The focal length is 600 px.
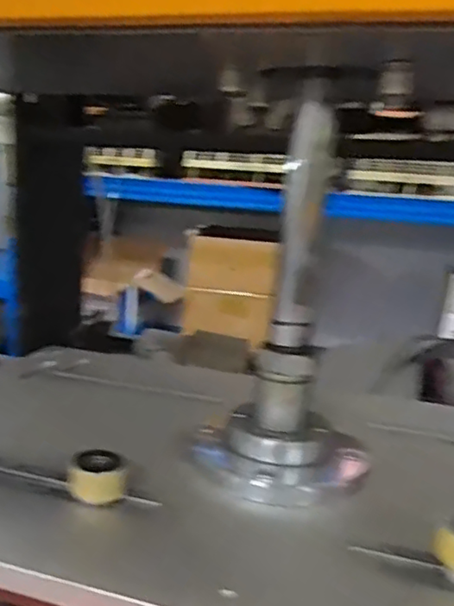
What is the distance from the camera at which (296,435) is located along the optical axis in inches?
17.37

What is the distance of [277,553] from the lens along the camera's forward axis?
1.135 ft

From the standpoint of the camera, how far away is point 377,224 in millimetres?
1694

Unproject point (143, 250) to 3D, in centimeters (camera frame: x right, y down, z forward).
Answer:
(-30.6, -18.4, 217.4)

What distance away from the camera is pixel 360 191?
1.710 metres

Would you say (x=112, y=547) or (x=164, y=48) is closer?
(x=112, y=547)

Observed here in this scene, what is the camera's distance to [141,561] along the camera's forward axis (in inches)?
13.06

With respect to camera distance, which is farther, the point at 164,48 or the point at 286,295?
the point at 164,48

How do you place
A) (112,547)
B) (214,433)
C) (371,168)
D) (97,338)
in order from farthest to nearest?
(371,168), (97,338), (214,433), (112,547)

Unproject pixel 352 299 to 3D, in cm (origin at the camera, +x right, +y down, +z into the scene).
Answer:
(35.1, -0.5, 177.7)

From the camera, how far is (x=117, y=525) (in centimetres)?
36.2

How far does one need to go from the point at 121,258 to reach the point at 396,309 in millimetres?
919

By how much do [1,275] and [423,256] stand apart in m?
1.321

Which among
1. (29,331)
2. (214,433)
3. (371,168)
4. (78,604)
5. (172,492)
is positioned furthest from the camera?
(371,168)

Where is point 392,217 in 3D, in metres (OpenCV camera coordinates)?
(0.433, -0.223, 1.696)

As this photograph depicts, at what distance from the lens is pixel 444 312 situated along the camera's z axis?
1.688 m

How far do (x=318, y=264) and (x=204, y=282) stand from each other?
32.3cm

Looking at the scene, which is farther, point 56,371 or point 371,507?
point 56,371

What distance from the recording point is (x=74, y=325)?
2.629 feet

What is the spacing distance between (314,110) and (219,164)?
1.438 m

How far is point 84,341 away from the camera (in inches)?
31.81

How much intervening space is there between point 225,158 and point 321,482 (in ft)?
4.703

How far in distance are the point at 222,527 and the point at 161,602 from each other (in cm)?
7.2
